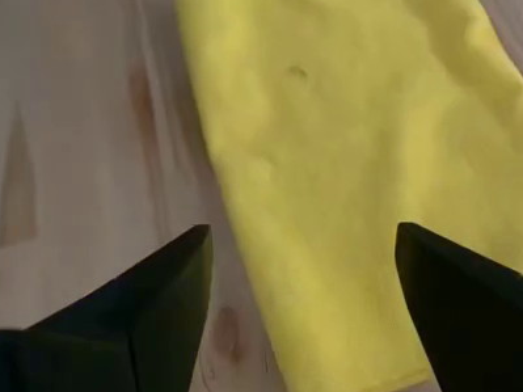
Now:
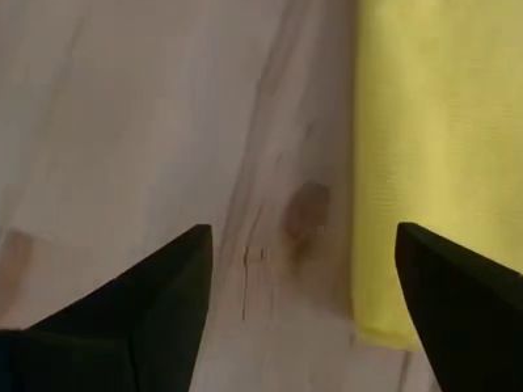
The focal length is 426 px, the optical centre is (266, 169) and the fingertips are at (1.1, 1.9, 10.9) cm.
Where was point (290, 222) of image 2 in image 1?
[218, 339]
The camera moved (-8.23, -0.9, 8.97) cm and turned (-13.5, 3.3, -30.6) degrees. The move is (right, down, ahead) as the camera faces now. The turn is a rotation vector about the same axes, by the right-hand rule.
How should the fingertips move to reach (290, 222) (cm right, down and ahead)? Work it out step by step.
Same point in image 1: (218, 339)
Lens distortion: small
With the camera's turn undone = (218, 339) rotated by (13.5, -3.3, 30.6) degrees = (146, 185)
Shift in x = 146 - 290 = -144 px
Pixels from centre = 146 - 266 = -120 px
Depth = (focal length · move right - pixels from centre · move ahead) / shift = (426 · (-8.23) - (-120) · 8.97) / (-144) = (-3505.98 - (-1076.4)) / (-144) = -2429.58 / (-144) = 16.9 cm
Right of the camera = (x - centre x) · depth / focal length = (290 - 266) · 16.9 / 426 = 1.0 cm
Down from the camera = (y - centre y) · depth / focal length = (222 - 169) · 16.9 / 426 = 2.1 cm
From the fingertips = (right, down, depth) - fingertips = (1.0, 2.1, 16.9) - (1.1, 1.9, 10.9) = (-0.1, 0.2, 6.0) cm
Would closing now pinch that exact spot? no
